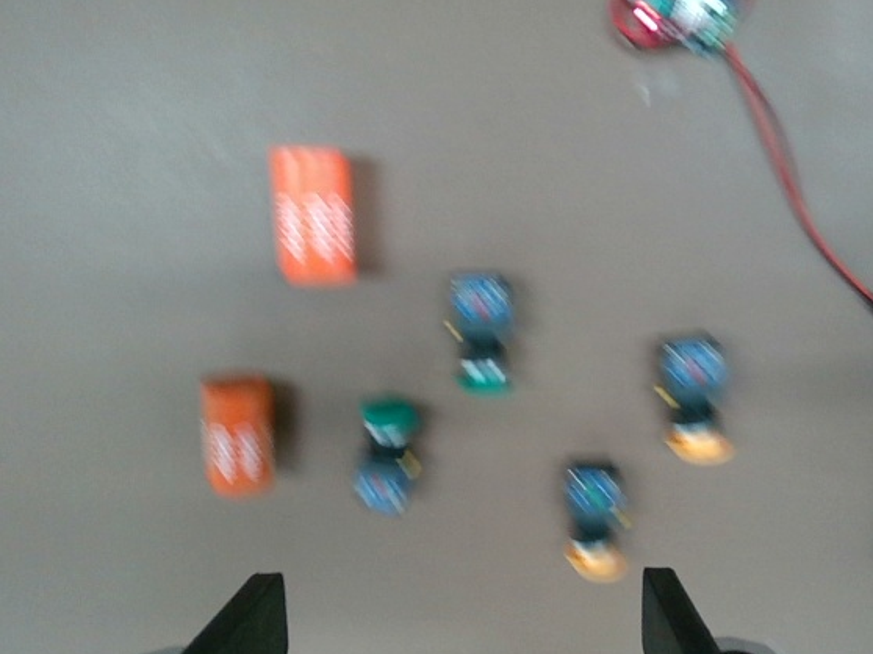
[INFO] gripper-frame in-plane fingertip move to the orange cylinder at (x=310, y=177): left: 11.1cm, up: 15.4cm
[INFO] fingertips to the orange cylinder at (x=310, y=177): 29.4cm
